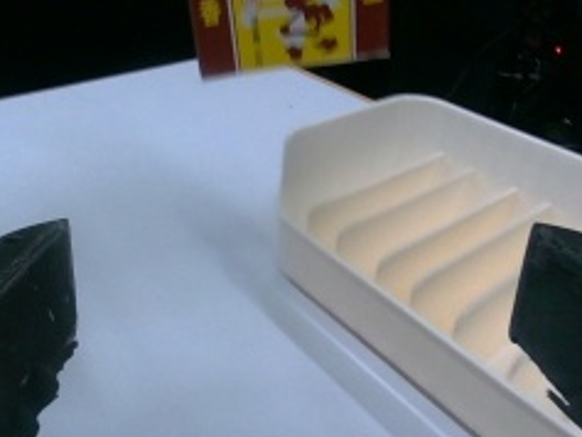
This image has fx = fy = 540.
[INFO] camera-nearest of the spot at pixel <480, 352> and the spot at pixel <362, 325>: The spot at pixel <480, 352>
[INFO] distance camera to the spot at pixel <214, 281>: 34.0 centimetres
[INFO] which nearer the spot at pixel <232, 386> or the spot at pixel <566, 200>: The spot at pixel <232, 386>
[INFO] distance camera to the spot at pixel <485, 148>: 35.6 centimetres
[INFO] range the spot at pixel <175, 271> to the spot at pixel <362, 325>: 12.6 centimetres
